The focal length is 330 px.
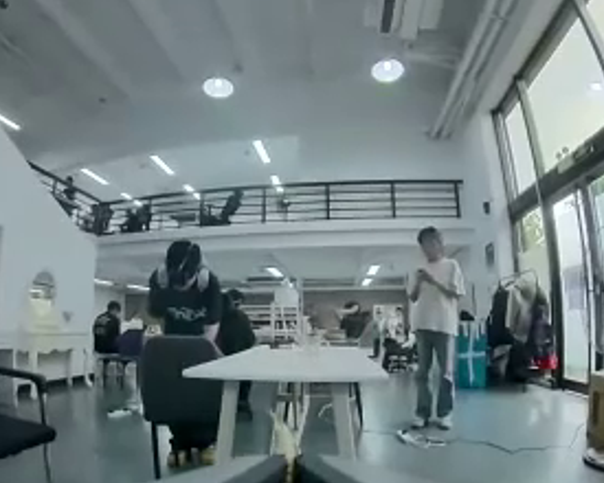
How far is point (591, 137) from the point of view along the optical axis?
2782mm

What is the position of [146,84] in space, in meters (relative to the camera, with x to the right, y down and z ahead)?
(-3.123, -3.271, 6.259)

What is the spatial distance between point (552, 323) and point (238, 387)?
4065 mm

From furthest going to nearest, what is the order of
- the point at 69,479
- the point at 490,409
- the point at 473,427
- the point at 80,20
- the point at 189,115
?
the point at 189,115 → the point at 80,20 → the point at 490,409 → the point at 473,427 → the point at 69,479

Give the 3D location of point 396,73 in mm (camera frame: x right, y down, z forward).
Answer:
(1473, -2699, 5026)

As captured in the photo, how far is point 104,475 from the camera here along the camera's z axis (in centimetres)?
139.5

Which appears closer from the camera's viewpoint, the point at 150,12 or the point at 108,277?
the point at 150,12

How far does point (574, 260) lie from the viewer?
3.165m

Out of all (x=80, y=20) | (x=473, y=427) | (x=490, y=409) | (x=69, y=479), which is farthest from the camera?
(x=80, y=20)

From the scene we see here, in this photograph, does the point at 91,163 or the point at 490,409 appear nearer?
the point at 490,409

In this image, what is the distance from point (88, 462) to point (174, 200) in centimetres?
617.2

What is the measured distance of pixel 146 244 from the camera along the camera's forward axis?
20.605ft

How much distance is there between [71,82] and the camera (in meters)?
5.772

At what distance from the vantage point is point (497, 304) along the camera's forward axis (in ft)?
12.996

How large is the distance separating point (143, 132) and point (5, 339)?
511.3cm

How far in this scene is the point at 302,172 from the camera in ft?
21.209

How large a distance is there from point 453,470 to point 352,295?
6.506 m

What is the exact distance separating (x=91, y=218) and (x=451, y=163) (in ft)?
24.821

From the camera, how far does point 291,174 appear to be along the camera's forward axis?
23.116 ft

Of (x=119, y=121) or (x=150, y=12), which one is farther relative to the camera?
(x=119, y=121)

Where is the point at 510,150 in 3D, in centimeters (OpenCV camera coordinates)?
(325.2, -152.5, 474.6)

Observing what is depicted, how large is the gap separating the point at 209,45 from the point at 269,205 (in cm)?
319.8

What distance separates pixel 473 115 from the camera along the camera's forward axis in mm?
5361
